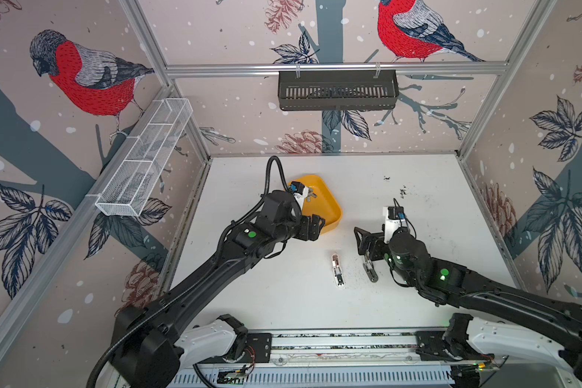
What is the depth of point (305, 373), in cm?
71.6
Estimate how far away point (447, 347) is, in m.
0.726
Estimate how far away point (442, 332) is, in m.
0.766
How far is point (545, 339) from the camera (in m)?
0.468
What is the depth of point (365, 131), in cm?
120.0
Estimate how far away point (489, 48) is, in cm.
90.8
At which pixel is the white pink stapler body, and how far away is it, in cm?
(338, 273), 86.9 cm
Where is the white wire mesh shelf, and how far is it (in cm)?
(126, 193), 71.1 cm
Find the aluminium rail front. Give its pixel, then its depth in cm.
(381, 349), 75.9 cm
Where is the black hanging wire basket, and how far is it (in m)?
(378, 89), 0.952 m
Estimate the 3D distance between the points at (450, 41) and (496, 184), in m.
0.553
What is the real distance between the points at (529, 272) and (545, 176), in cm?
32.8
